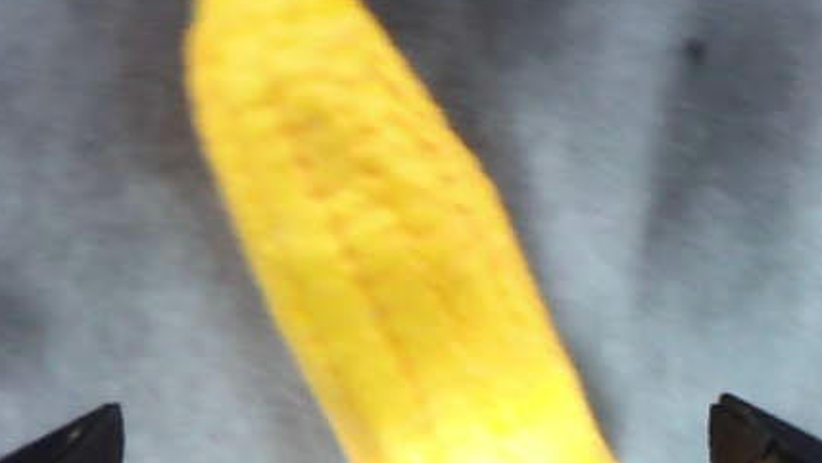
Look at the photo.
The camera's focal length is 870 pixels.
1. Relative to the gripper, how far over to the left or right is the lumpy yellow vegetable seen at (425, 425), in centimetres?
Approximately 0.1 centimeters right.
